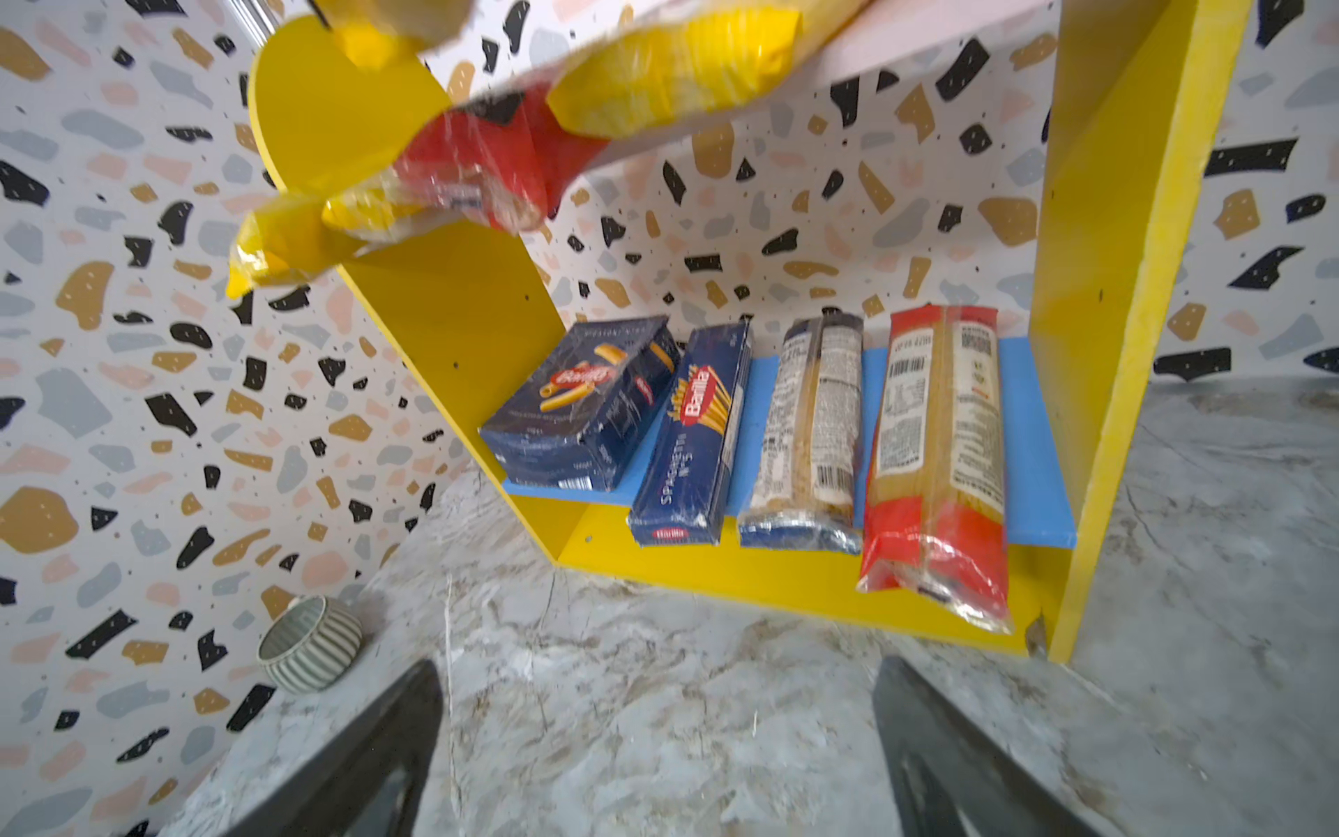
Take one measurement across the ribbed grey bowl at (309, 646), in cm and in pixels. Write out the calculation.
True size ≈ 10.9 cm
Edges: (281, 615), (340, 674)
Size in pixels = √((340 - 281)² + (674 - 615)²) = 83 px
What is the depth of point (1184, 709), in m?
0.309
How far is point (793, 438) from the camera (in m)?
0.366
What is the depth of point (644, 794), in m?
0.382
